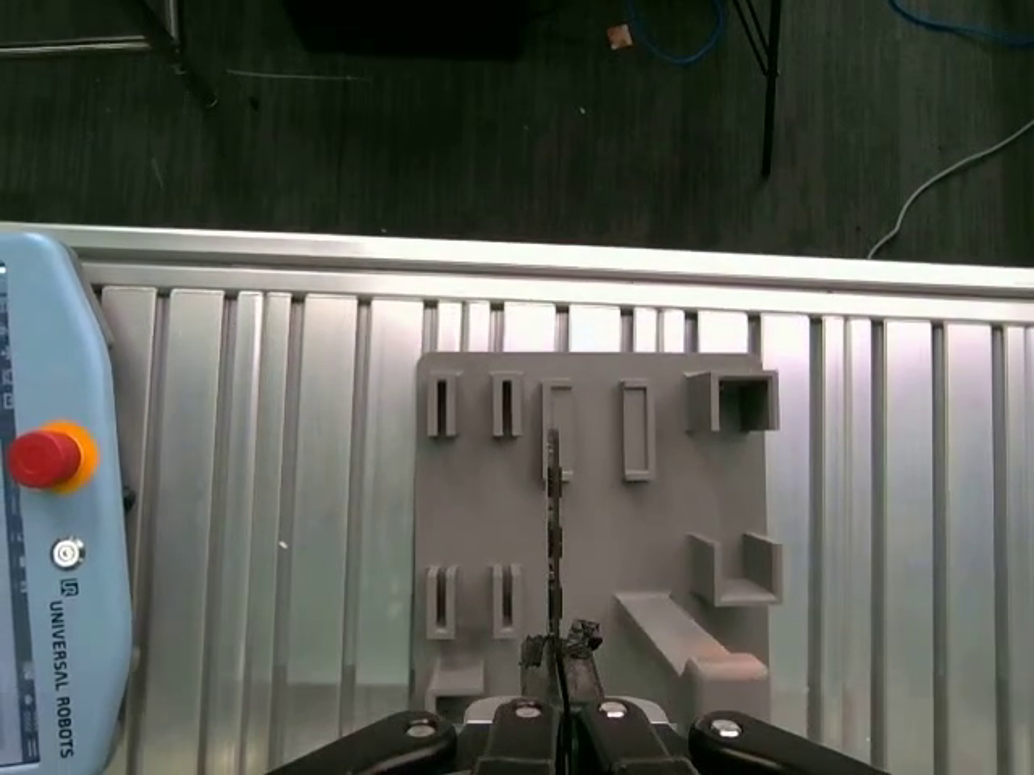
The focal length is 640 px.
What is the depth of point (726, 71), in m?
1.225
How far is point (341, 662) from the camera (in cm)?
36.9
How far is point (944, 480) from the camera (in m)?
0.393
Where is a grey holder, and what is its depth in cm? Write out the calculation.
Position in the image: (672, 564)
Endpoints: (415, 533), (768, 538)
Apparent span = sqrt((768 - 415)^2 + (538 - 533)^2) = 353 px
Actual span: about 19.8 cm
Depth = focal length * actual span / apparent span = 640 * 19.8 / 353 = 35.9 cm
